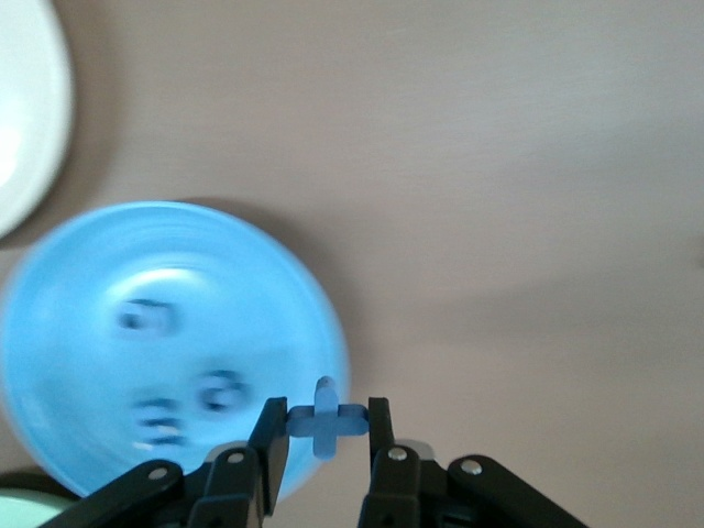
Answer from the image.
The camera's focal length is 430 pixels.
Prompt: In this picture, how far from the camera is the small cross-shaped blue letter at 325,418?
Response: 148 mm

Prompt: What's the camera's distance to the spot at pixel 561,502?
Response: 292 mm

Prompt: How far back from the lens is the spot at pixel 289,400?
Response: 265 mm

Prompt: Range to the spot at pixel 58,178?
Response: 249 mm

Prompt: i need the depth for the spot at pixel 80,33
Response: 234 mm

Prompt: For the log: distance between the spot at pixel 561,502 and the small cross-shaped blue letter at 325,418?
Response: 237 mm

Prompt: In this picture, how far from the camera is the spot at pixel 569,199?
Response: 251 mm

